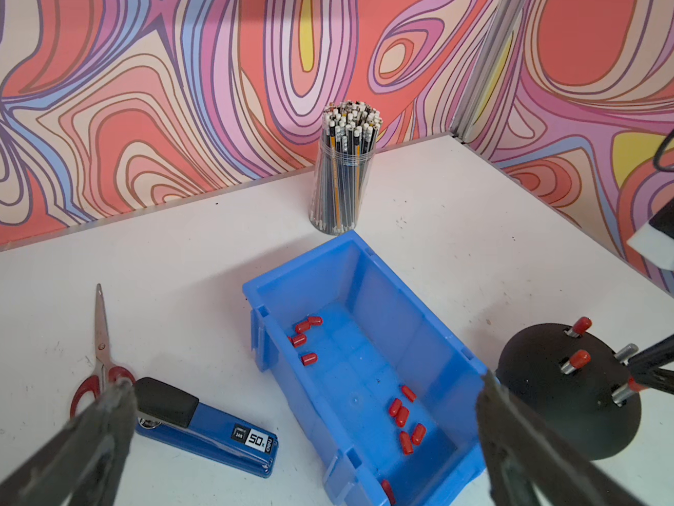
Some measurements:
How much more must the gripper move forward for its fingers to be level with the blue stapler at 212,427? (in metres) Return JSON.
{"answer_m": 0.136}
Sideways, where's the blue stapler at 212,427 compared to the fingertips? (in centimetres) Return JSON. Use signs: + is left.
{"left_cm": 8.3}
